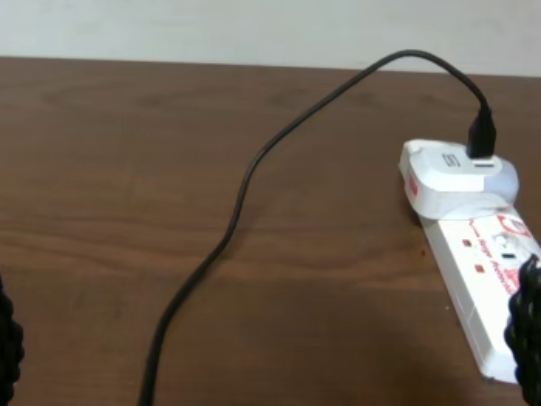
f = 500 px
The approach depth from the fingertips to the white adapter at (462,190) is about 21.3 cm.
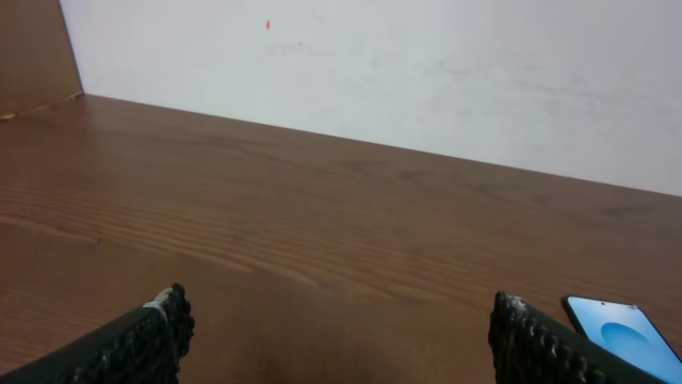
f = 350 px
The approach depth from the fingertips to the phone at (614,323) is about 16.1 cm.
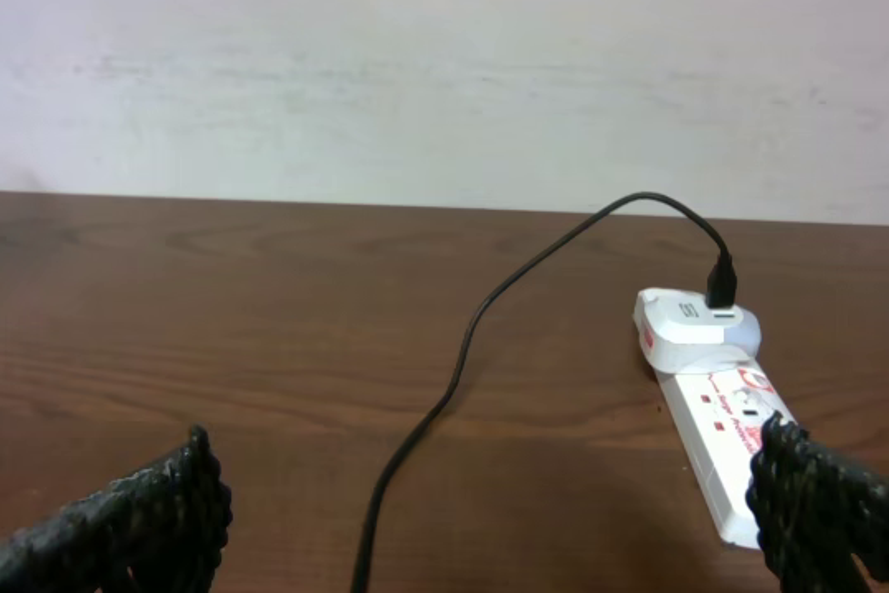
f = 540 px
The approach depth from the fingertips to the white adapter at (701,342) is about 21.3 cm.
